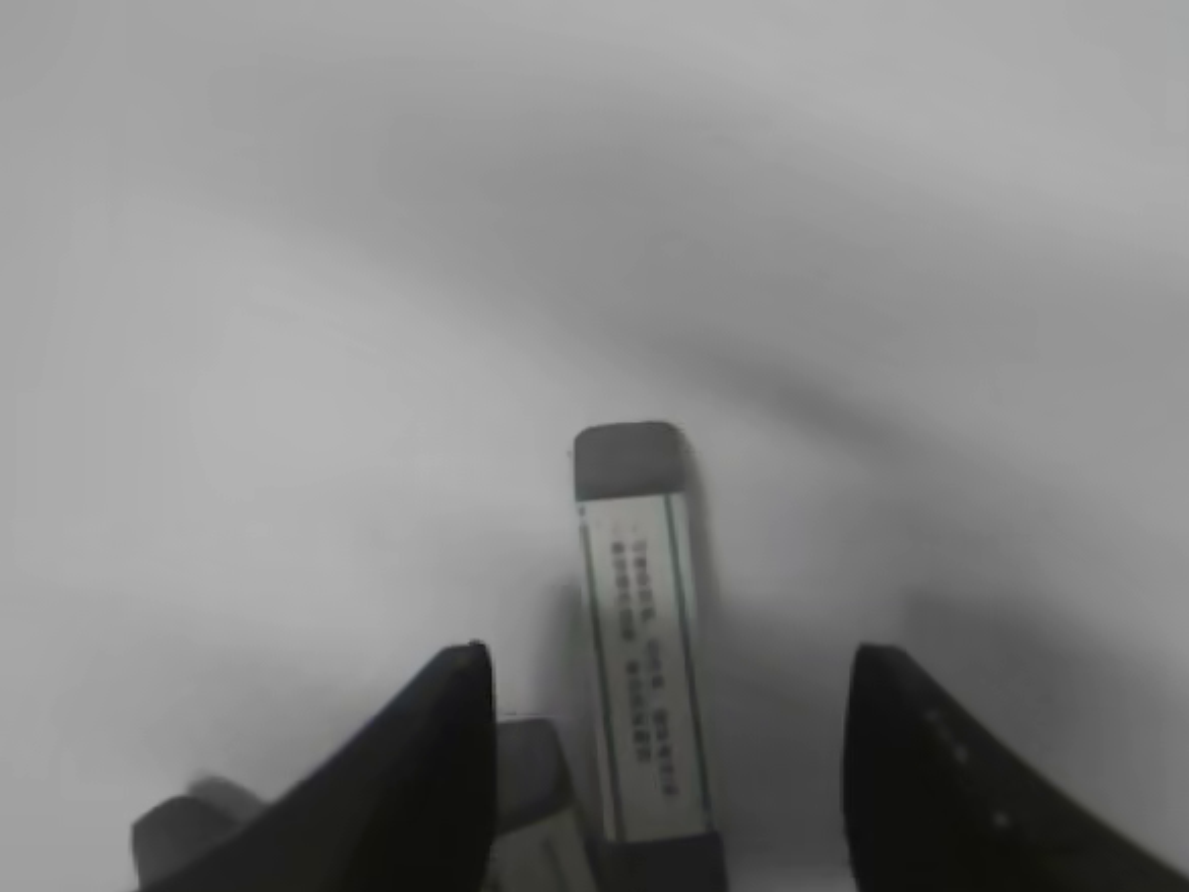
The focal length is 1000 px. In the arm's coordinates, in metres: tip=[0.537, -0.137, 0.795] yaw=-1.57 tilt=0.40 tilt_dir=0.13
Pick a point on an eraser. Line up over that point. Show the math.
Eraser: pixel (647, 659)
Where the gripper would land: (671, 678)
Offset right in the image ≈ -0.004 m
Offset up in the image ≈ 0.002 m
Image right, in the arm's axes = (cos(yaw), sin(yaw)) = (cos(-1.57), sin(-1.57)) = (0.001, -1.000)
Image up, in the arm's axes = (-sin(yaw), cos(yaw)) = (1.000, 0.001)
Move = offset right * image right + offset up * image up = -0.004 * (0.001, -1.000) + 0.002 * (1.000, 0.001) = (0.002, 0.004) m
Goal = tip + move = (0.537, -0.137) + (0.002, 0.004) = (0.539, -0.133) m
Distance to move = sqrt(0.002^2 + 0.004^2) = 0.004 m
Lined up to begin with (within 0.02 m)? 0.004 < 0.02, so yes
